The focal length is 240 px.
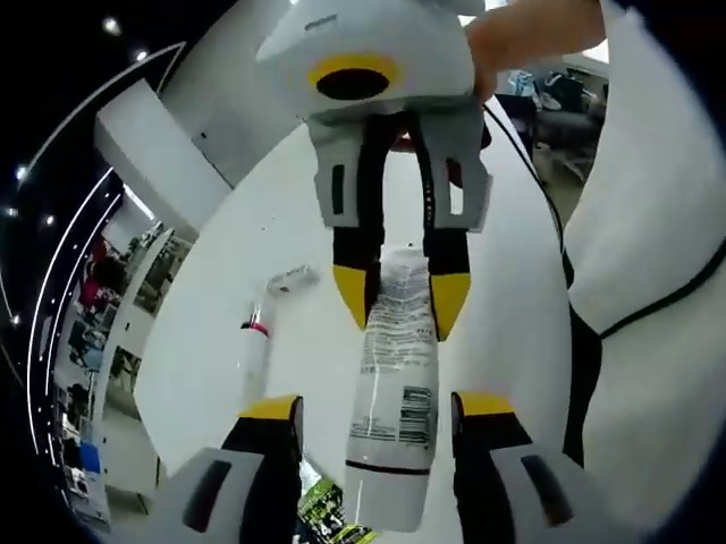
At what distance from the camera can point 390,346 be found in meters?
0.121

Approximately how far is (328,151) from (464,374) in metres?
0.227

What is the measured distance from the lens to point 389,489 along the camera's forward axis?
0.074m

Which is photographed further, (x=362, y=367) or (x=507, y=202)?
(x=507, y=202)

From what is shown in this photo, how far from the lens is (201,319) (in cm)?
47.1

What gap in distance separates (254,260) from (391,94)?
502 mm

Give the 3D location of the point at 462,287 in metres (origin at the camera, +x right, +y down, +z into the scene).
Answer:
(0.046, 0.000, 0.118)

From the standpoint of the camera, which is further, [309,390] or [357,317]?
[309,390]

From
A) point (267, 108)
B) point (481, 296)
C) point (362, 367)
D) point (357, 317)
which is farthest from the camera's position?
point (267, 108)

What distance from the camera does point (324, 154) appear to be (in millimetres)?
112

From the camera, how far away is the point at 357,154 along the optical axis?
10.8 centimetres

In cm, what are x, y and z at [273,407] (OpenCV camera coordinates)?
(-4.3, 5.1, 8.7)

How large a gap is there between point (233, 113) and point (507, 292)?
10.603 ft

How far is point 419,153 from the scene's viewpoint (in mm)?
102

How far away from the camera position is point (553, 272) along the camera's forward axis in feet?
0.757

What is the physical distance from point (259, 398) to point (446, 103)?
0.385 metres

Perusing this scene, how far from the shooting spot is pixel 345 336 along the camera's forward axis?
300 mm

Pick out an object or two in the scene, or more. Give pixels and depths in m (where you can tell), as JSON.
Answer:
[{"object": "clear labelled bottle", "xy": [391, 397]}, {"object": "red-banded tube", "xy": [252, 360], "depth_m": 0.307}]
